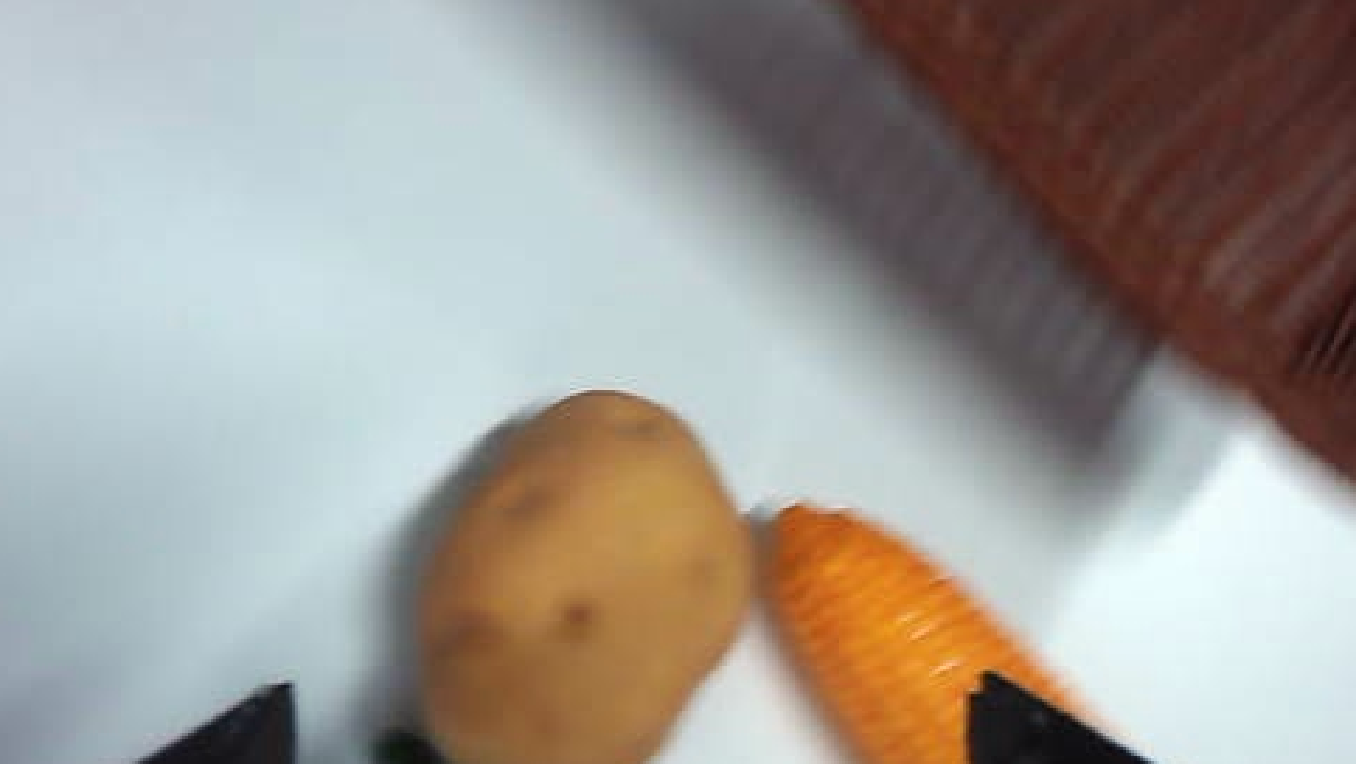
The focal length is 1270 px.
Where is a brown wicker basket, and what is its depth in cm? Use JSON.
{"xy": [1217, 12], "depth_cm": 35.4}
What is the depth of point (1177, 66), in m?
0.344
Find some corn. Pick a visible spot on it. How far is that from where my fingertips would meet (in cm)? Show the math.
Where the fingertips would meet: pixel (635, 723), depth: about 13.3 cm
Corn: pixel (891, 644), depth: about 28.8 cm
Forward = object depth - fingertip depth = 28.8 - 13.3 = 15.5 cm
Right of the fingertips: about 5.8 cm
Down from the fingertips: about 1.4 cm
Straight-line distance = sqrt(forward^2 + right^2 + down^2) = sqrt(15.5^2 + 5.8^2 + 1.4^2) = 16.6 cm
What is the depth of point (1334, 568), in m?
0.379
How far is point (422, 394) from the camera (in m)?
0.326
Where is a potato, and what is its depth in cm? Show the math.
Position in the image: (588, 588)
Edge pixels: (459, 515), (696, 680)
Span in pixels = sqrt((696 - 459)^2 + (680 - 515)^2) = 289 px
Physical span: about 6.1 cm
Distance from the camera = focal length * physical span / span in pixels = 1270 * 6.1 / 289 = 26.8 cm
